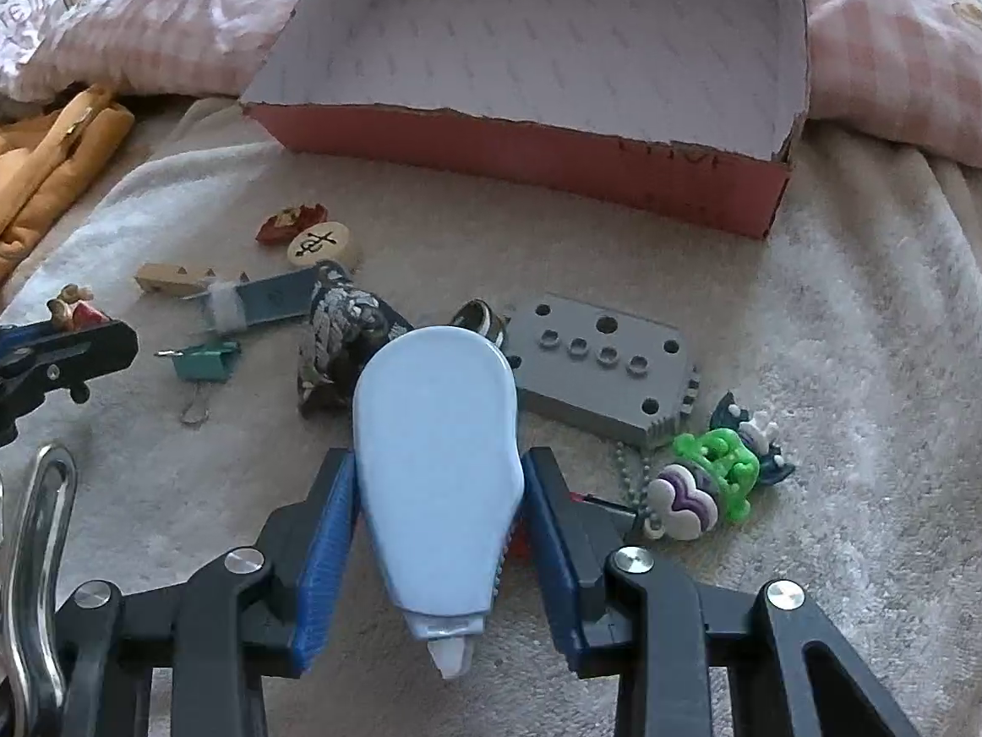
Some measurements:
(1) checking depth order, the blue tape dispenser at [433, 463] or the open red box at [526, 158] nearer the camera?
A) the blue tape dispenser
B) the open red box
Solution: A)
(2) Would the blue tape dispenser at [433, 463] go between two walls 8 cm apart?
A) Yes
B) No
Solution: A)
